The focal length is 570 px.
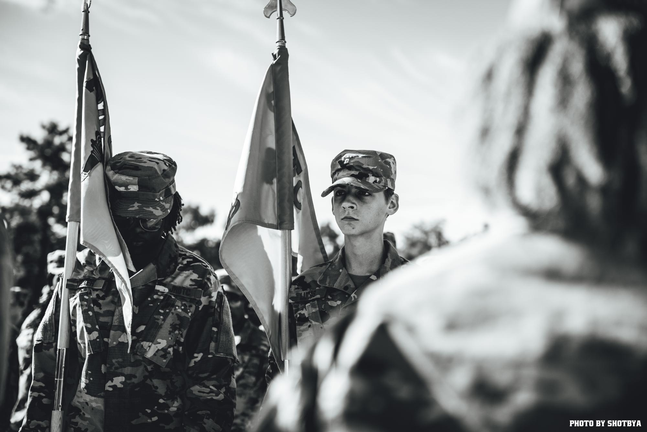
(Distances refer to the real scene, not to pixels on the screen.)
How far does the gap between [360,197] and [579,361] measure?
302cm

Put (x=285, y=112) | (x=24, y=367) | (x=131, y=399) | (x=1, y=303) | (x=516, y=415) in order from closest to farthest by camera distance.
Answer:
(x=516, y=415), (x=1, y=303), (x=131, y=399), (x=285, y=112), (x=24, y=367)

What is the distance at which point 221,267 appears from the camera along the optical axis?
3102 cm

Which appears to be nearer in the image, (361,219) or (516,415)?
(516,415)

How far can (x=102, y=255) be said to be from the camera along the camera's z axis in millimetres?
3562

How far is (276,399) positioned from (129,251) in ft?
9.58

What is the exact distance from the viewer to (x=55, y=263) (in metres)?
6.10

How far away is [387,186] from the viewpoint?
13.1ft

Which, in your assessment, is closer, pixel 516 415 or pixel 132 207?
pixel 516 415

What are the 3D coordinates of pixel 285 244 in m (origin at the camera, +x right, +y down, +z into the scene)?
(-0.25, 0.19, 3.82)

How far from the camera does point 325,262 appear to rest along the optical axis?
4324 mm

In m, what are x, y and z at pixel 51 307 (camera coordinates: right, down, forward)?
(-1.78, 0.60, 3.75)

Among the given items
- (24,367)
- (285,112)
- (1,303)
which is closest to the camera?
(1,303)

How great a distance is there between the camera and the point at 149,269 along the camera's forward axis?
3676 millimetres

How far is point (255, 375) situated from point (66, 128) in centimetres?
3175

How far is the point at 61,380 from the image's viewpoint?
11.5ft

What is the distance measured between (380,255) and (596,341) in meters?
3.16

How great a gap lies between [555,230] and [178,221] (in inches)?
134

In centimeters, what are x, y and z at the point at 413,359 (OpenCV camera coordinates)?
(16, 26, 103)

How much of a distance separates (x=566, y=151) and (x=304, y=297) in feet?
9.90

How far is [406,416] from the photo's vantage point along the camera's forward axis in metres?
0.98

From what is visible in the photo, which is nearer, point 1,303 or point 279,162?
point 1,303

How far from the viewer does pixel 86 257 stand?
3980mm
